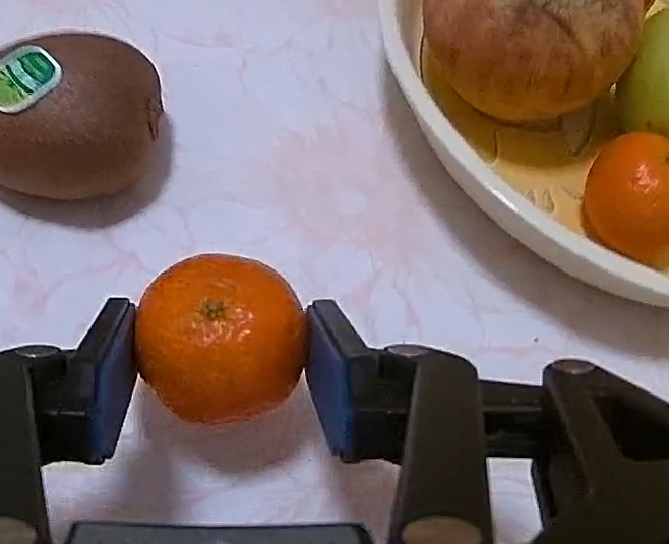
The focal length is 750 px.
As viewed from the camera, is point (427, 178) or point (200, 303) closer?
point (200, 303)

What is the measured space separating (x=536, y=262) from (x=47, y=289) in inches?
5.61

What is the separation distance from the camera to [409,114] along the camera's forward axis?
0.251 metres

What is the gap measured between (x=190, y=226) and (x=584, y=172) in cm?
13.0

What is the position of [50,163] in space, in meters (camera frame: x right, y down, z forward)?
(-0.074, -0.028, 0.188)

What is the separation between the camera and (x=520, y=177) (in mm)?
237

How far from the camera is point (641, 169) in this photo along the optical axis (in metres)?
0.209

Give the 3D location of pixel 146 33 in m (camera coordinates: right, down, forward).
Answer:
(-0.066, -0.084, 0.252)

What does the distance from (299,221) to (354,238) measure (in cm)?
1.7

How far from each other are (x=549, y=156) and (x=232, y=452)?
14.0cm

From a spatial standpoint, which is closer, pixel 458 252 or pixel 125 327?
pixel 125 327

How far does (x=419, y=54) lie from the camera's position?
0.792 feet

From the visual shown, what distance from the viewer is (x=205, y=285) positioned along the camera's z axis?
0.431ft

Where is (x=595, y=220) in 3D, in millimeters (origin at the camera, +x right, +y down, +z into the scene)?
(79, -13, 219)

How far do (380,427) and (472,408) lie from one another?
0.019 metres

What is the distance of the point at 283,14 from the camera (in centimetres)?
26.8

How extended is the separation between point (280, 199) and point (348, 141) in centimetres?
3.3

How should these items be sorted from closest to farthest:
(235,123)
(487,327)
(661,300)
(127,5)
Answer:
(661,300) < (487,327) < (235,123) < (127,5)

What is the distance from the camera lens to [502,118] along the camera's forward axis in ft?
0.763

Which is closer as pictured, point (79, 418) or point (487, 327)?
point (79, 418)

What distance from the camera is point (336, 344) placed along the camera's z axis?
119 mm

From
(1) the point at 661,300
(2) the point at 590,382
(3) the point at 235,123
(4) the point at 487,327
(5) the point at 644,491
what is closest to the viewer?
(5) the point at 644,491

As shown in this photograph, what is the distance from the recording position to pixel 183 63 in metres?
0.247
